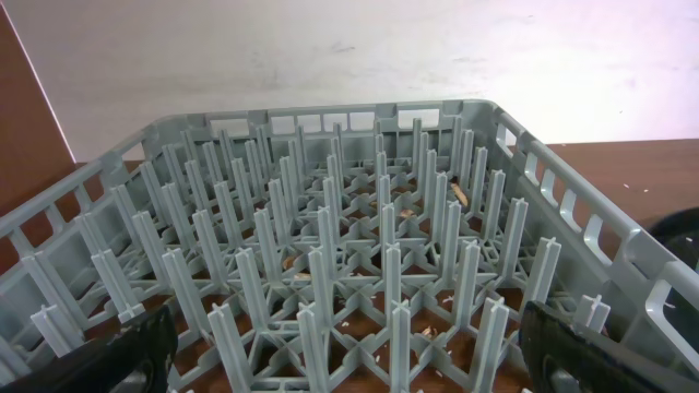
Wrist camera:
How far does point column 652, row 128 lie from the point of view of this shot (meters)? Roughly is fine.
0.58 metres.
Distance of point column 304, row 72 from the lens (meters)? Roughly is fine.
0.56 metres.
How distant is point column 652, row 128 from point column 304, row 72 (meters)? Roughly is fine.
0.58 metres.
